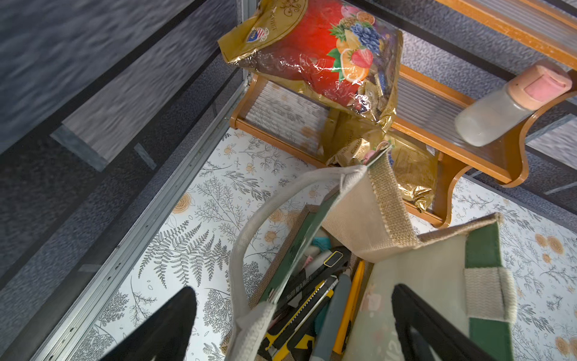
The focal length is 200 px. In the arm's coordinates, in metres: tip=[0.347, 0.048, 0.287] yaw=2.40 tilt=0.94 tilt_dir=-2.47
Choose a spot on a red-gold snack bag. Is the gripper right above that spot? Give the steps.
Red-gold snack bag: pixel (317, 45)
Spot straight below the gripper: (258, 288)
Error right in the picture ≈ 0.047 m
Error up in the picture ≈ 0.271 m
Picture right, in the arm's axes = (cos(yaw), sin(yaw)) = (cos(2.40), sin(2.40)) = (-0.737, 0.675)
Picture up, in the arm's axes = (-sin(yaw), cos(yaw)) = (-0.675, -0.737)
Move = error right × picture right + error up × picture up = 0.047 × (-0.737, 0.675) + 0.271 × (-0.675, -0.737) = (-0.218, -0.168) m
New position = tip + move = (0.347, 0.048) + (-0.218, -0.168) = (0.129, -0.120) m
Distance to move = √((-0.218)² + (-0.168)²) = 0.275 m
Lined up (within 0.02 m)? 0.275 ≥ 0.02, so no
